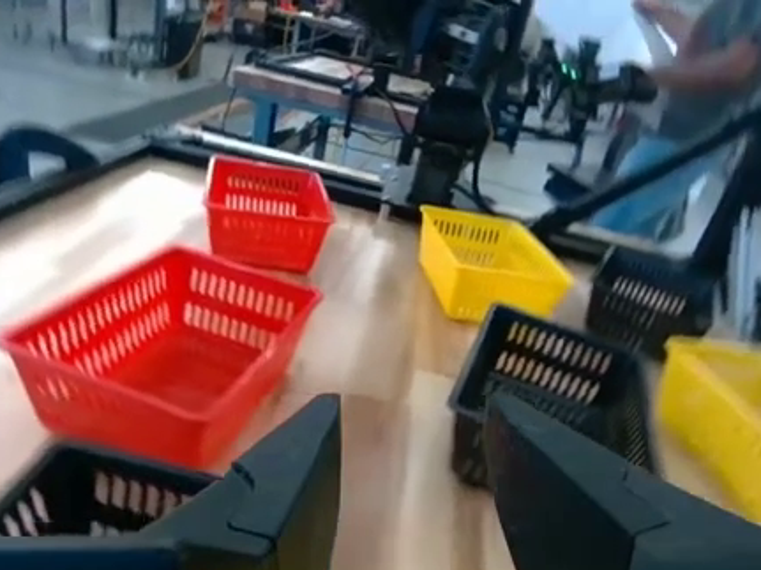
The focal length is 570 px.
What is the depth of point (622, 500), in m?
0.065
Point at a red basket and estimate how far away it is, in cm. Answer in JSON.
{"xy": [269, 237], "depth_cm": 51.8}
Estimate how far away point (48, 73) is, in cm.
409.3
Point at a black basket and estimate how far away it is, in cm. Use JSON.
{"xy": [539, 362], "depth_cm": 43.4}
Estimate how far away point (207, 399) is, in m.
0.347
